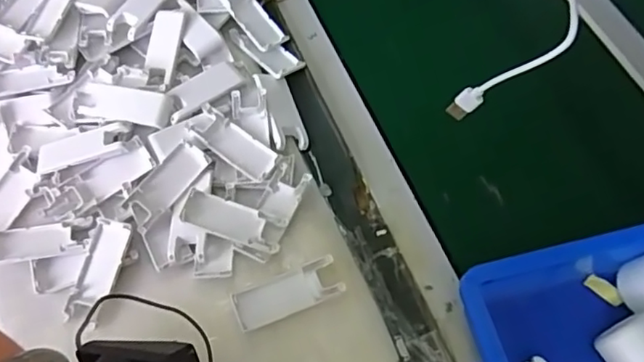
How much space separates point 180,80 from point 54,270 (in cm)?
24.5

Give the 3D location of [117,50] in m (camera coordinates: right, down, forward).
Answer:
(-0.243, -0.155, 0.658)

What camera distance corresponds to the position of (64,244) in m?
0.560

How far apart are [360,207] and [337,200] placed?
0.087 feet

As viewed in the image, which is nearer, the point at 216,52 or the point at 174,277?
the point at 174,277

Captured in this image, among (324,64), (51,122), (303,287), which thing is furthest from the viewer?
(324,64)

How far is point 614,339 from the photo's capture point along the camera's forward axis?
518 mm

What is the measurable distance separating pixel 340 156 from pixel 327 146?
0.79 inches

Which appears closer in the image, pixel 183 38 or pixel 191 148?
pixel 191 148

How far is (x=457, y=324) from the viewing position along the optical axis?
1.819 ft

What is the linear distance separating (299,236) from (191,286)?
0.117m

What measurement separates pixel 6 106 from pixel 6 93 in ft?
0.078

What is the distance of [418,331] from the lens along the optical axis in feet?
1.814

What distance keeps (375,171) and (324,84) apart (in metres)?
0.122

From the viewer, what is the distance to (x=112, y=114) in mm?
597

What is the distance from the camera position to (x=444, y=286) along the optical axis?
56.8cm

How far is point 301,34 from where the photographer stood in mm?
704

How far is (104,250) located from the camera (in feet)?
1.806

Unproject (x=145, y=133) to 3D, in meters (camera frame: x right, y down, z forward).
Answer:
(-0.187, -0.051, 0.591)

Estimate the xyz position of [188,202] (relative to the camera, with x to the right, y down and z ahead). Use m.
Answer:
(-0.134, 0.021, 0.565)

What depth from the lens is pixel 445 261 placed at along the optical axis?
0.576m

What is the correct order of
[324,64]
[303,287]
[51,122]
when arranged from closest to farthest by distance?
[303,287], [51,122], [324,64]

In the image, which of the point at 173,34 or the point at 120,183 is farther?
the point at 173,34
